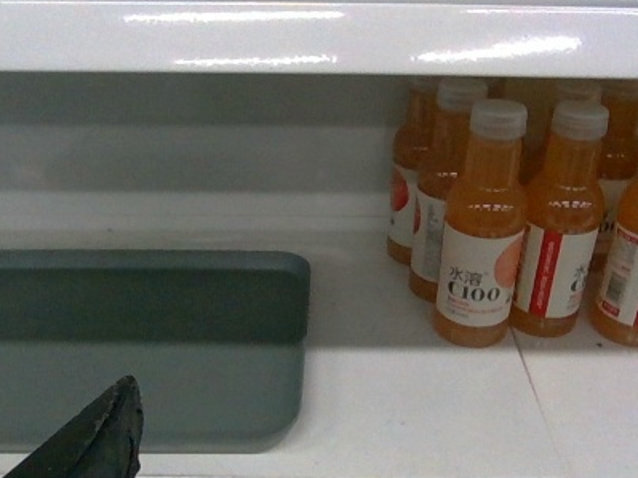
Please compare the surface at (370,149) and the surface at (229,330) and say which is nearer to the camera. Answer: surface at (229,330)
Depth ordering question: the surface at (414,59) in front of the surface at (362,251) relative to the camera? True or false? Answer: true
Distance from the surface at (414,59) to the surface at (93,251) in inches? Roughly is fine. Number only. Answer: 18
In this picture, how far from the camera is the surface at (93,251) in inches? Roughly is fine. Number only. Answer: 25
